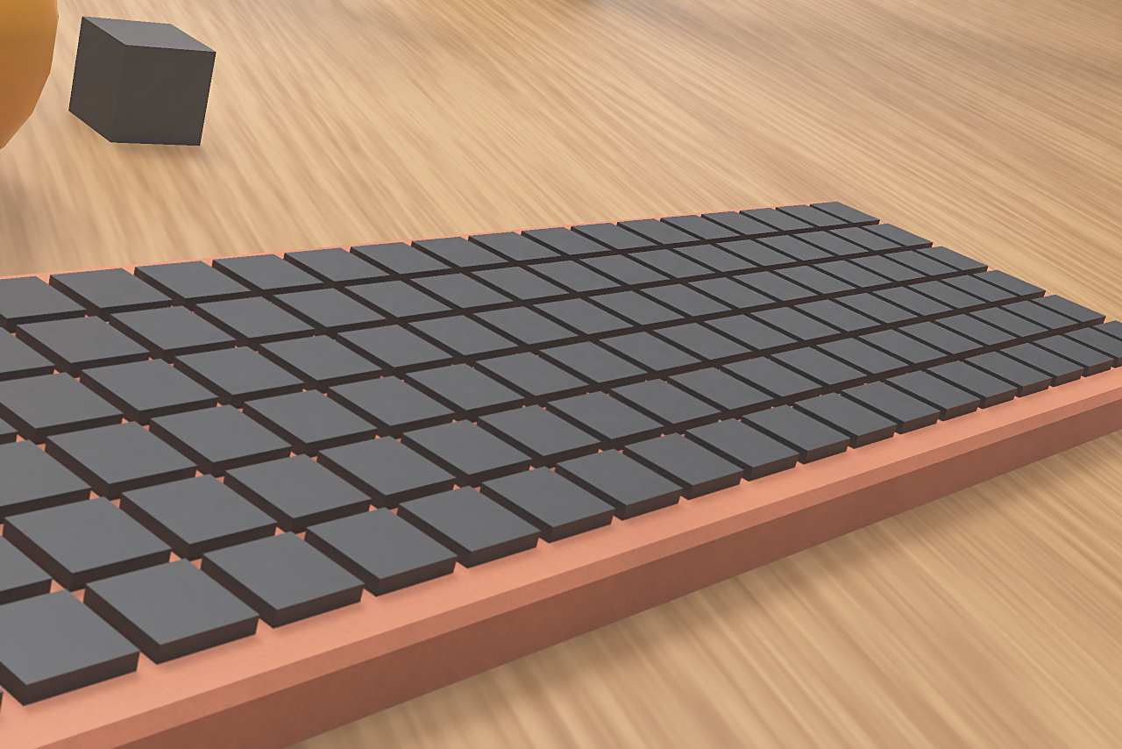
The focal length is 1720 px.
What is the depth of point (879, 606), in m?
0.313
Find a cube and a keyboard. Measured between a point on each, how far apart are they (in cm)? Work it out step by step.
Cube: at (141, 82), depth ≈ 45.9 cm
Keyboard: at (475, 450), depth ≈ 29.1 cm
Gap across the image ≈ 13.4 cm
Depth gap = 45.9 − 29.1 = 16.8 cm
Total distance = √(gap across the image² + depth gap²) = √(13.4² + 16.8²) = 21.5 cm
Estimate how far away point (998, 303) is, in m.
0.469
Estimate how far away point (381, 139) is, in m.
0.534
